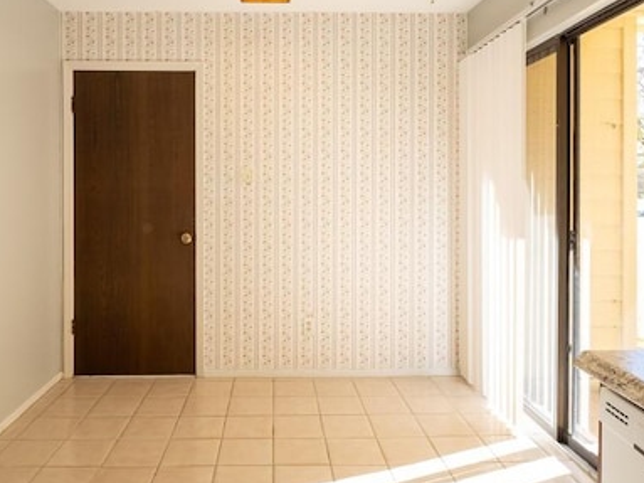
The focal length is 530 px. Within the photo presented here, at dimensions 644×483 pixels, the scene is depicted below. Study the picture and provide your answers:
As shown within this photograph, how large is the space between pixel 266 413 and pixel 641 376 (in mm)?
2370

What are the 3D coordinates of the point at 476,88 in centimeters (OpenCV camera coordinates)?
(93, -93, 320)

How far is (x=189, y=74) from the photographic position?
3.45 metres

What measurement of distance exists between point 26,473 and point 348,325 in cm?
203

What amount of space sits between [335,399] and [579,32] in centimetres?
237

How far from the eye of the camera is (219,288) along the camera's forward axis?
3598 millimetres

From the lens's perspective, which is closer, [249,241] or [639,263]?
[639,263]

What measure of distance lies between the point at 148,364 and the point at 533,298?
2.46m

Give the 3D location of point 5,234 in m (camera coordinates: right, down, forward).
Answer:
(-1.69, -0.04, 2.75)

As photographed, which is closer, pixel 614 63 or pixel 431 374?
pixel 614 63

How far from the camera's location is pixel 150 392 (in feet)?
11.1

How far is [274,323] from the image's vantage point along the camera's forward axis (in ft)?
12.0

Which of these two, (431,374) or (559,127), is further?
(431,374)

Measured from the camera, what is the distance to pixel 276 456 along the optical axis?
2.60 metres

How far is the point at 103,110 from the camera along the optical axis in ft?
11.3

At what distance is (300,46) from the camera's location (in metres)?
3.47

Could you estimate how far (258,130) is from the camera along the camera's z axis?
3.51 m

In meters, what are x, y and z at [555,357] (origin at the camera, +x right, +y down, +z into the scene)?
(1.16, 0.57, 2.79)

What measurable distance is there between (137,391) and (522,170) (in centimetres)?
263

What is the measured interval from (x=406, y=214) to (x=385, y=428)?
138 cm

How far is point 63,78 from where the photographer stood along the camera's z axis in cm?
339
